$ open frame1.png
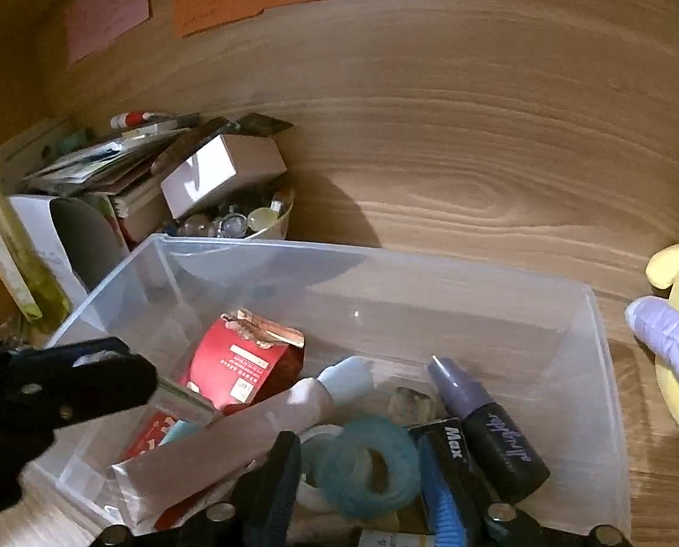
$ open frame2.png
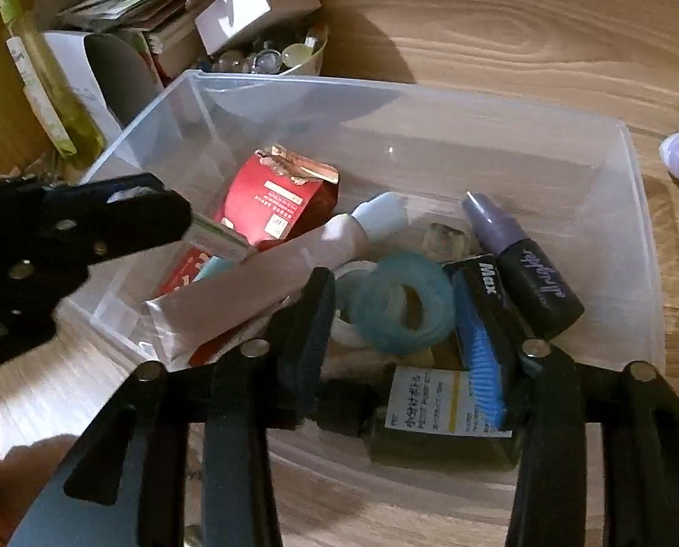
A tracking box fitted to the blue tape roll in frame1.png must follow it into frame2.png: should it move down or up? up
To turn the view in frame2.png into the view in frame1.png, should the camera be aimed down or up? up
